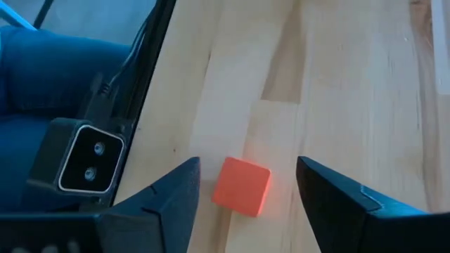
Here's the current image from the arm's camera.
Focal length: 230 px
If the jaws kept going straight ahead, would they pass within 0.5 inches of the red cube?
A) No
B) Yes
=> A
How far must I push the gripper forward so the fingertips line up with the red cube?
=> 0.7 inches.
